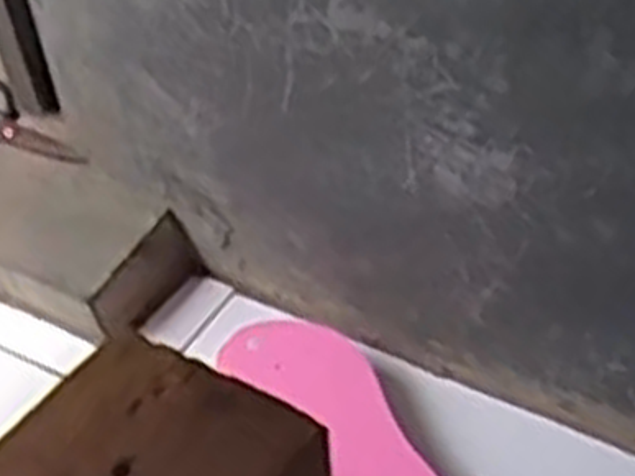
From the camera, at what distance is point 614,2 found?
26.94 inches

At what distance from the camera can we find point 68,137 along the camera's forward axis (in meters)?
1.115

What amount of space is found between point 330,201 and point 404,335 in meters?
0.127

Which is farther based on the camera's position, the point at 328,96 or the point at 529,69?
the point at 328,96

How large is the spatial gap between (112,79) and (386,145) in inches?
9.81

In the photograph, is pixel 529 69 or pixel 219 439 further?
pixel 529 69

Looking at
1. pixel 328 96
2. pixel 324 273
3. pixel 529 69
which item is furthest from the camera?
pixel 324 273

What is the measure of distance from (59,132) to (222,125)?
226 millimetres

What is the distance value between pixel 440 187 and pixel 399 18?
4.93 inches

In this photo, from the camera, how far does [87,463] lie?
0.832 feet

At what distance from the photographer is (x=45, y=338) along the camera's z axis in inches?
41.37

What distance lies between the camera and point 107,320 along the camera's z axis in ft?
3.354

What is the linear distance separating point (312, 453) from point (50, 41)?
2.699 feet

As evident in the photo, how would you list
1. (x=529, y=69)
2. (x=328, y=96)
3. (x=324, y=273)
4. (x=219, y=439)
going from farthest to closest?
(x=324, y=273) → (x=328, y=96) → (x=529, y=69) → (x=219, y=439)

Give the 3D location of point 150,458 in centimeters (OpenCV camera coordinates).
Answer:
(-3.2, 4.3, 25.3)

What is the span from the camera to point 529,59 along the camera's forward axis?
74.8 centimetres

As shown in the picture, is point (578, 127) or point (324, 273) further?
point (324, 273)

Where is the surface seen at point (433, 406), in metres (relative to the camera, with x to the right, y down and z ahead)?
(0.086, 0.125, 0.947)

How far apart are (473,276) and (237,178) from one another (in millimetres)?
207

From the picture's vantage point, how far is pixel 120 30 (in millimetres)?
950

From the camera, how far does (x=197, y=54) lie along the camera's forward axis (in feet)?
3.001

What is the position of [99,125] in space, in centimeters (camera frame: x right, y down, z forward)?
(-17.4, -9.0, 104.8)

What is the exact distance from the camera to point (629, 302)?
0.812 meters
